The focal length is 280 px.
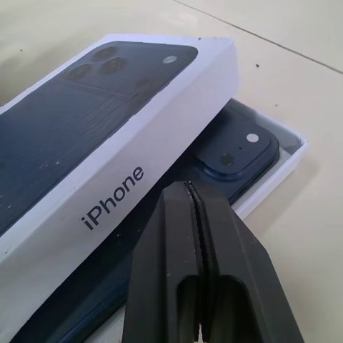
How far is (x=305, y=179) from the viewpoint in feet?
0.498

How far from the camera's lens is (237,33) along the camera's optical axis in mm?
258

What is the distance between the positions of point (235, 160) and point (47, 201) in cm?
8.5

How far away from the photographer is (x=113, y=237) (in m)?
0.108

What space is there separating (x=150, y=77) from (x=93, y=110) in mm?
29

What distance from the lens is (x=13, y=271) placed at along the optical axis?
0.265ft

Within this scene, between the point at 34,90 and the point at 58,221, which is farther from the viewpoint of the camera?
the point at 34,90

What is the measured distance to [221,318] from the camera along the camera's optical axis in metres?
0.061

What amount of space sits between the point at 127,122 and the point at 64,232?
0.044m

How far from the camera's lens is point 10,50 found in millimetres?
262

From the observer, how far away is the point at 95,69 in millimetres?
150

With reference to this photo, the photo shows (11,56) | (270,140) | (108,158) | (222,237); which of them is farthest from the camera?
(11,56)

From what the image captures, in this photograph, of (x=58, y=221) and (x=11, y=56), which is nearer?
(x=58, y=221)

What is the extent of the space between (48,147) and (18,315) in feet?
0.191

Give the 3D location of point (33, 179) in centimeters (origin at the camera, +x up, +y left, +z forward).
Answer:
(-0.3, 4.8, 9.6)

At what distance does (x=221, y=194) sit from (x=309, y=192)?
3.50 inches

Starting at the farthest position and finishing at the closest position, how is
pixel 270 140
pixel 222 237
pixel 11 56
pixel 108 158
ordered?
pixel 11 56, pixel 270 140, pixel 108 158, pixel 222 237

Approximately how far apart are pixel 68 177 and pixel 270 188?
3.77 inches

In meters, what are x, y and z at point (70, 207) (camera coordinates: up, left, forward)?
(-0.011, 0.032, 0.087)

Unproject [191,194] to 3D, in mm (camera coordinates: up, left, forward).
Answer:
(-7, -6, 82)

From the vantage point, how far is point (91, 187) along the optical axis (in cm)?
9.1

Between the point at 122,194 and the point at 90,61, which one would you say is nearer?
the point at 122,194

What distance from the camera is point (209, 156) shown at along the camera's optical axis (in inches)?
5.41
